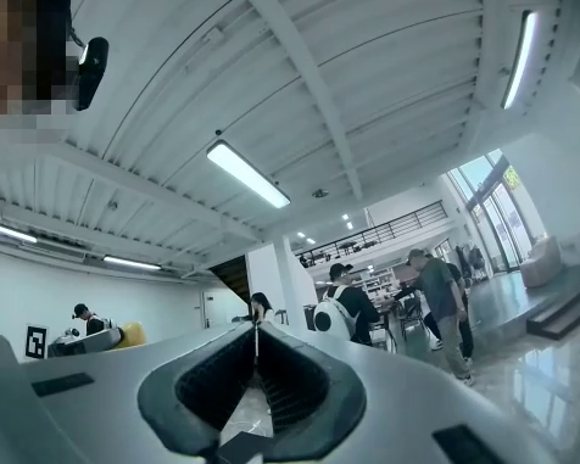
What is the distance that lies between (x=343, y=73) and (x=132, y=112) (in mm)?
1695

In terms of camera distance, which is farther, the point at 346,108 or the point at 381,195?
the point at 381,195

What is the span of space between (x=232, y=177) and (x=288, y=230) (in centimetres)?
152.4

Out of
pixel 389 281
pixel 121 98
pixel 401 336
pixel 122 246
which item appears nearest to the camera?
pixel 121 98

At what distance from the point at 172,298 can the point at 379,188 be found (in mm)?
5187

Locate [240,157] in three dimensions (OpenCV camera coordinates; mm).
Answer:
(-387, -609, 1395)

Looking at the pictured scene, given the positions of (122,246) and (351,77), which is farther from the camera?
(122,246)

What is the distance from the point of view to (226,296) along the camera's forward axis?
5.361 metres

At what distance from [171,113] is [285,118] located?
0.972 meters

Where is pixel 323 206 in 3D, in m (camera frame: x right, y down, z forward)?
(0.565, -0.426, 3.102)

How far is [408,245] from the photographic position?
22.375 ft

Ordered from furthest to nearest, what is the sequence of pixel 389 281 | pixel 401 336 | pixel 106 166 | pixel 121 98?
pixel 389 281
pixel 401 336
pixel 106 166
pixel 121 98

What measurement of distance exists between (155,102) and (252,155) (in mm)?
1027

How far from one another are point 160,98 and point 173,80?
0.174 m

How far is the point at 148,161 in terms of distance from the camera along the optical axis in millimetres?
1406

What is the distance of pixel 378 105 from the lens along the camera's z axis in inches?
61.09

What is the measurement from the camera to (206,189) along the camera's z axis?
2.060 m

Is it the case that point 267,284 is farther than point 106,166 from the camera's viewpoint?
Yes

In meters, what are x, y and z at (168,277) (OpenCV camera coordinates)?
(-2.893, 1.115, 3.768)

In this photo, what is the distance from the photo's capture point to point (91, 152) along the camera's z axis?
1.033 meters

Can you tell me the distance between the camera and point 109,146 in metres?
1.082

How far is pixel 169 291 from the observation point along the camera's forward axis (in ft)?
13.155

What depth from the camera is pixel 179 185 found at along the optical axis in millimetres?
1854
